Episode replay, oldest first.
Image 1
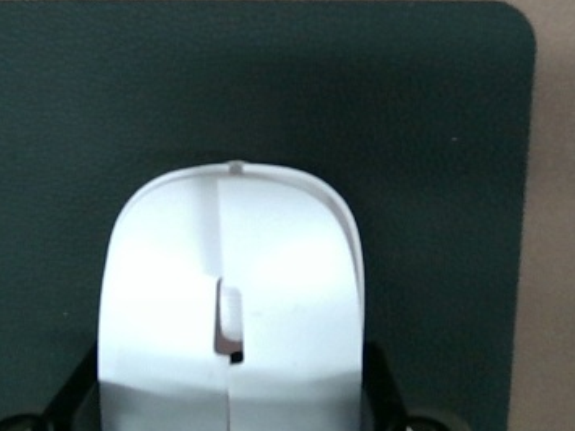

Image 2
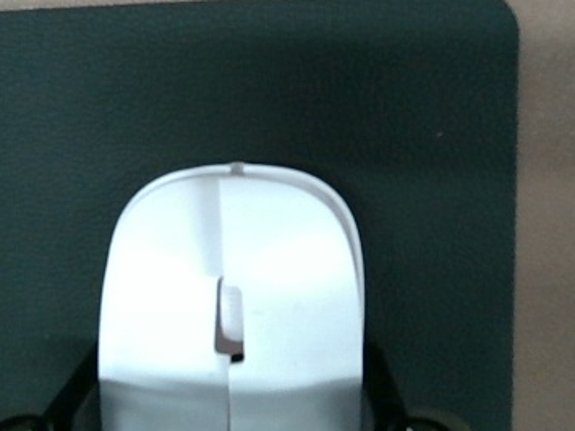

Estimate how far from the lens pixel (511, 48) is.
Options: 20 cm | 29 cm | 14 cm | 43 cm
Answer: 14 cm
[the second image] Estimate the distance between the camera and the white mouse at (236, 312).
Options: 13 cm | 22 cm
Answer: 13 cm
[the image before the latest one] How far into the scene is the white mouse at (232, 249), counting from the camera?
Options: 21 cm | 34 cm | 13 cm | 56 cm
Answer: 13 cm
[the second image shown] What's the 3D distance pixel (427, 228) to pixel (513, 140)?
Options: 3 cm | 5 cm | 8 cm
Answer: 3 cm
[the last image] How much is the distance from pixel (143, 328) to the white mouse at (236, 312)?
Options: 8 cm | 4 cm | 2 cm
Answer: 2 cm
